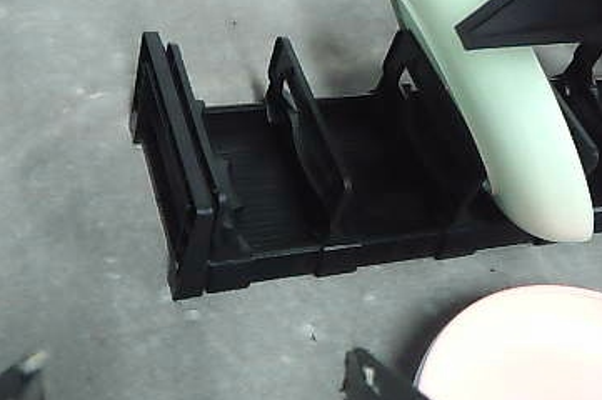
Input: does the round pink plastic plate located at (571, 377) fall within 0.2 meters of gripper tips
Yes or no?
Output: No
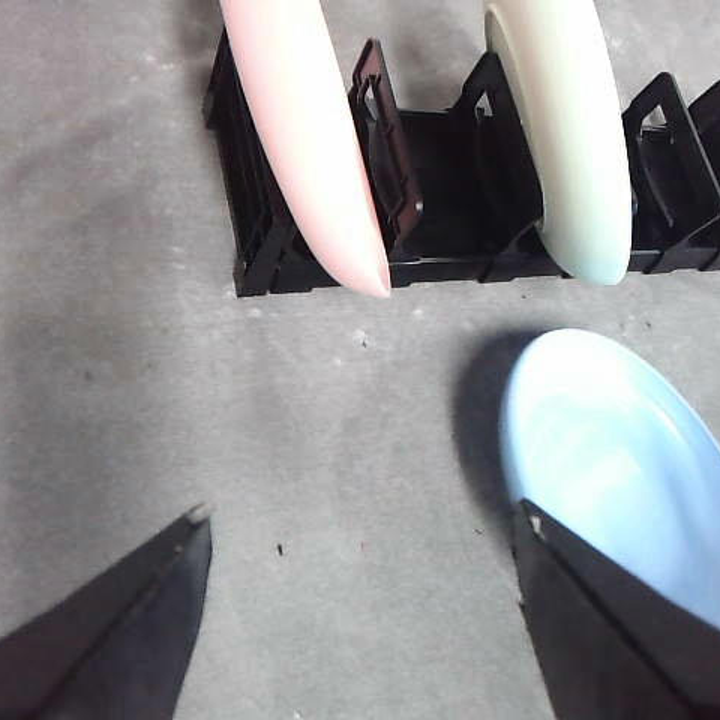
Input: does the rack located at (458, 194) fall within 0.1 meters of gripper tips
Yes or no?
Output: No
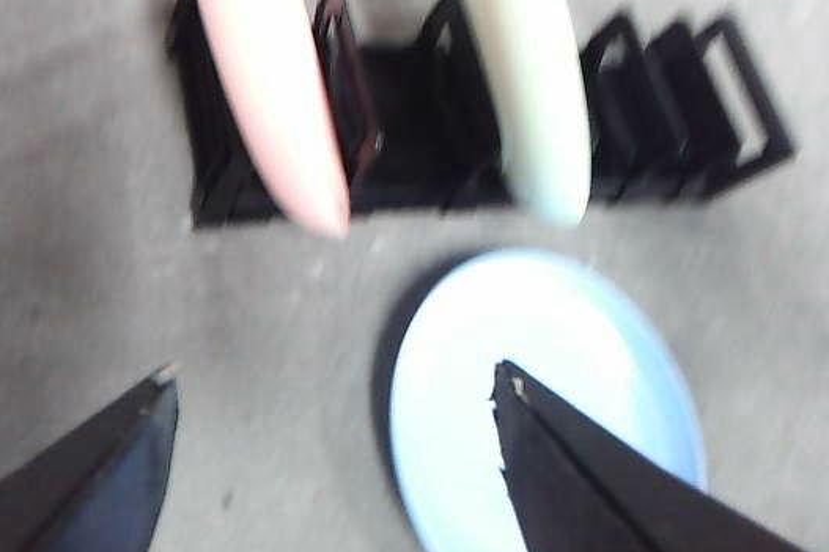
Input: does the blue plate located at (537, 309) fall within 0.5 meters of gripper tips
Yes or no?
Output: Yes
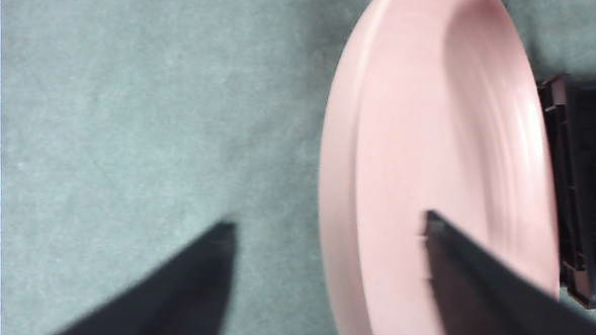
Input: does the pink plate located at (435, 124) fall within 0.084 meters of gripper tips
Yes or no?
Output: No
